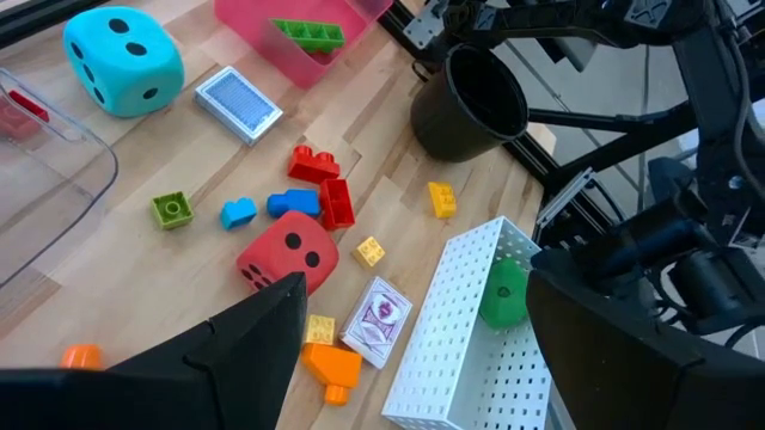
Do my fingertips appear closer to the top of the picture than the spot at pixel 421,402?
Yes.
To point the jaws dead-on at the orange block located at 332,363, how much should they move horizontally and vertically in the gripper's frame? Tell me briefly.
Go 0.070 m to the left and 0.244 m down.
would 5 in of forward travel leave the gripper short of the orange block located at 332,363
Yes
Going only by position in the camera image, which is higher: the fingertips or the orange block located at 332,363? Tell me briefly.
In the camera image, the fingertips appear higher than the orange block located at 332,363.
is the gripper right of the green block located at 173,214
Yes
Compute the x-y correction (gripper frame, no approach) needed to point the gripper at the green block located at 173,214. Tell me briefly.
Go 0.233 m to the left and 0.078 m down.
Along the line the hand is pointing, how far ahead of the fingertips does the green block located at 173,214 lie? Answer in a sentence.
The forward offset of the green block located at 173,214 from the gripper's fingertips along the gripper's pointing direction is 0.283 m.
